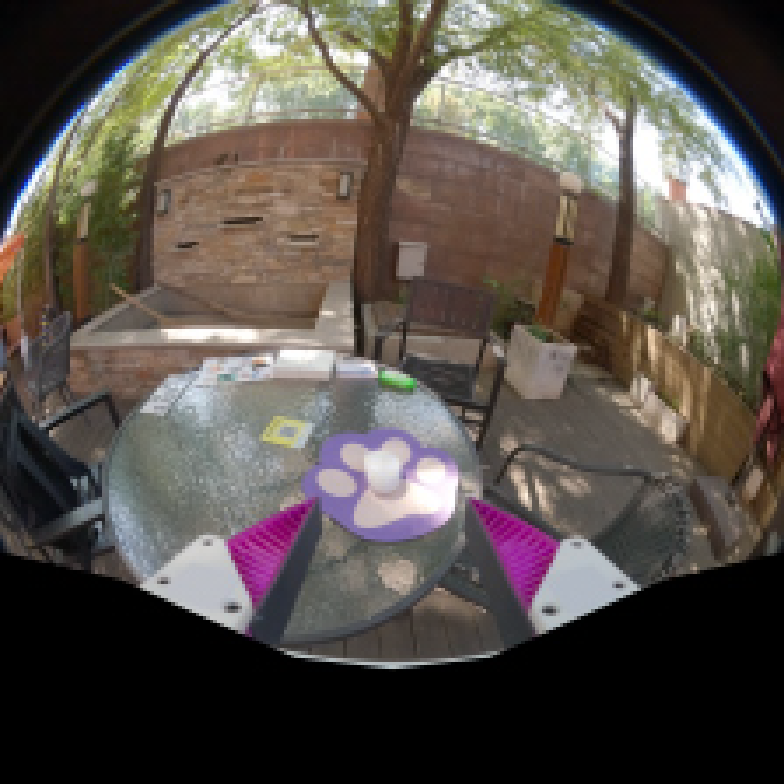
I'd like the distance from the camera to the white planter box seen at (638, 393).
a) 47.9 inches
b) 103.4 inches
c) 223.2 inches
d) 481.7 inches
b
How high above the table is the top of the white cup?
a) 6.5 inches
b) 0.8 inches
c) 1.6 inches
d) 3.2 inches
c
